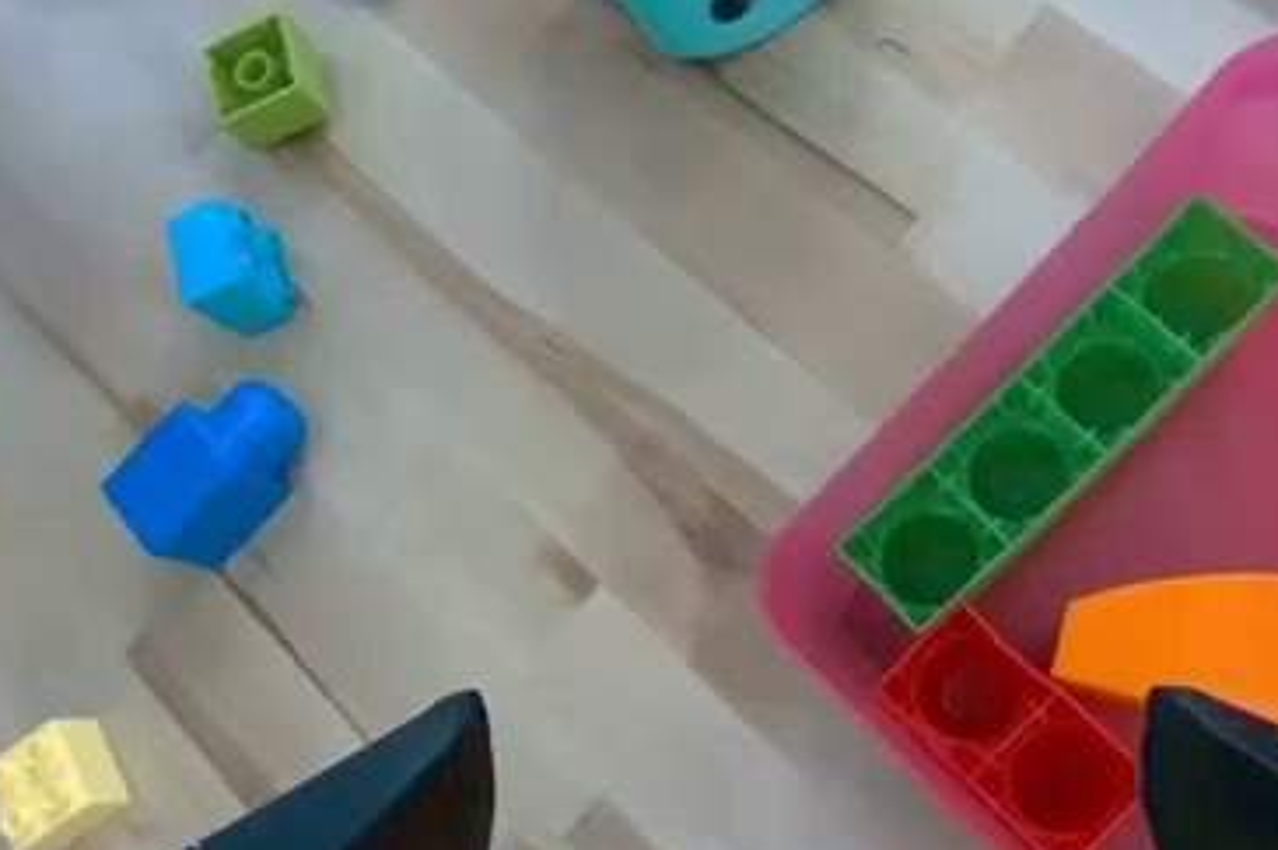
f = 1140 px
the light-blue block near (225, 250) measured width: 3.4 cm.
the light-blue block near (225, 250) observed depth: 35.7 cm.
